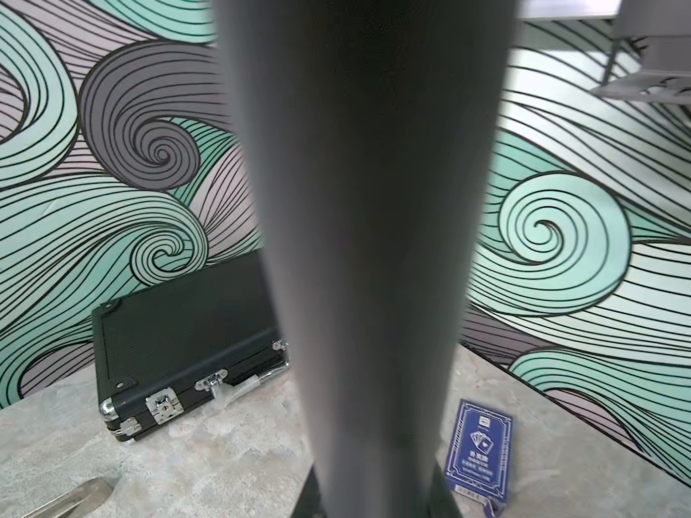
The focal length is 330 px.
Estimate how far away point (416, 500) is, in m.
0.061
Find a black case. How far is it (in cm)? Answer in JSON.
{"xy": [195, 326], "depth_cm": 43.7}
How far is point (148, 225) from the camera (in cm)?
50.8
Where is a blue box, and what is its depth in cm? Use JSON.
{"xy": [478, 447], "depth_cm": 35.7}
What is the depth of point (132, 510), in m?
0.325
